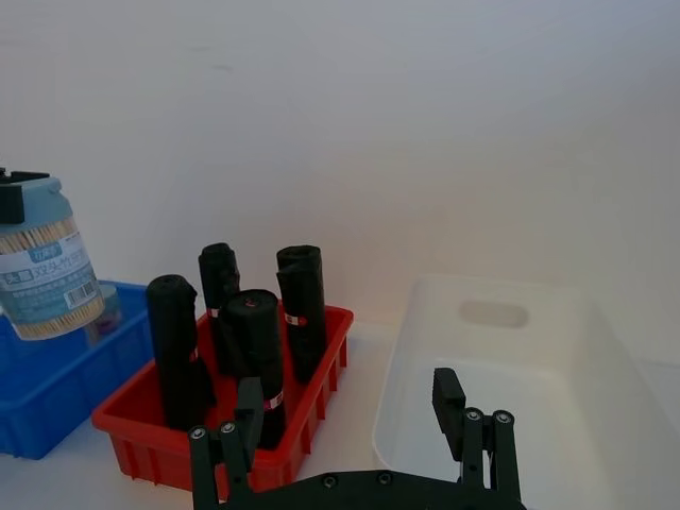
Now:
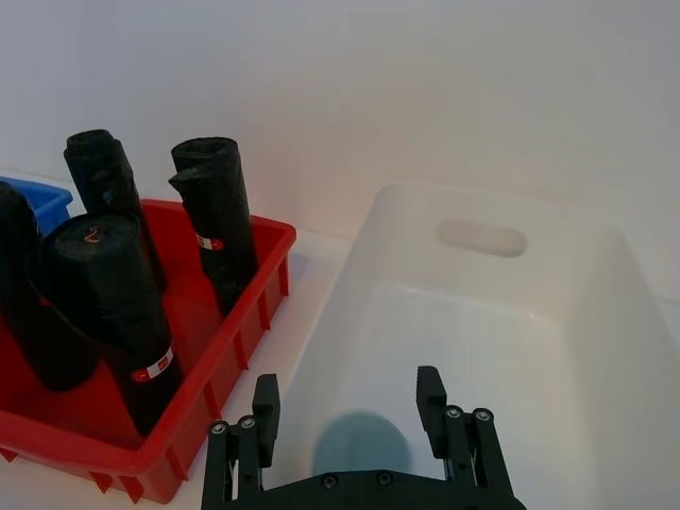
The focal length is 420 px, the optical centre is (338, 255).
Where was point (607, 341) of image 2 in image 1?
[598, 380]
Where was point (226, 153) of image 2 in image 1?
[314, 255]
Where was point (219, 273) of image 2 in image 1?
[300, 345]
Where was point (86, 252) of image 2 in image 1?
[249, 311]
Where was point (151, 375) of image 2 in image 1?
[272, 406]
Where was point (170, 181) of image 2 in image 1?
[277, 274]
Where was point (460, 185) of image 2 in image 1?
[473, 277]
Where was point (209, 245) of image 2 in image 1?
[296, 322]
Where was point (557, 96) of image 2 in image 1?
[534, 211]
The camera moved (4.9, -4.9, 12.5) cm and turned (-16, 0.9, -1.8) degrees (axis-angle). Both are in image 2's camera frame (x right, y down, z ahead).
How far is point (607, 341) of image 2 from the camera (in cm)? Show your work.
In image 1: (598, 380)
Lens distortion: small
With the camera's turn undone = (598, 380) rotated by (16, -0.9, 1.8) degrees = (576, 266)
Disparity in y = 266 - 341 = -75 px
Pixels from centre = 266 - 255 = 11 px
Depth = (focal length × move down - pixels from centre × move ahead) / disparity = (420 × (-4.9) - 11 × 12.5) / (-75) = (-2058 - 137.5) / (-75) = -2195.5 / (-75) = 29.3 cm
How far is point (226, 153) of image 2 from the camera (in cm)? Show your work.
In image 1: (314, 255)
Lens distortion: small
With the camera's turn undone = (314, 255) rotated by (16, -0.9, 1.8) degrees = (308, 134)
Disparity in x = 308 - 226 = 82 px
Pixels from centre = 308 - 338 = -30 px
Depth = (focal length × move right - pixels from centre × move ahead) / disparity = (420 × 4.9 - (-30) × 12.5) / 82 = (2058 - (-375)) / 82 = 2433 / 82 = 29.7 cm
